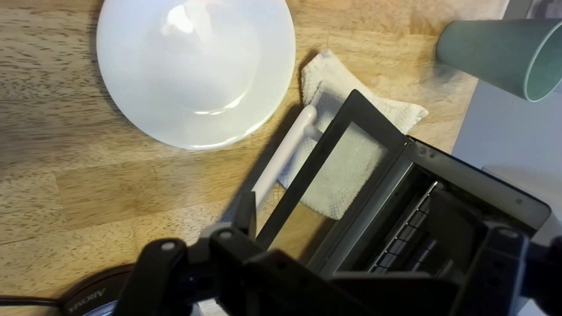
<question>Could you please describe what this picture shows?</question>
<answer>A wrist or gripper camera looks down at a wooden surface with a white plate, a pale cloth, a green cup and a small oven-like appliance with its glass door open, while dark gripper parts fill the bottom edge.</answer>
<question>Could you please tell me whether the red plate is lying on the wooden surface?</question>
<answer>The plate on the wood is white, not red.</answer>
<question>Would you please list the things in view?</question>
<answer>Plate, cloth, cup, open oven-like appliance, wooden surface, dark gripper, black cable</answer>
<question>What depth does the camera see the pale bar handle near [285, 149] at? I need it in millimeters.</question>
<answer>345</answer>
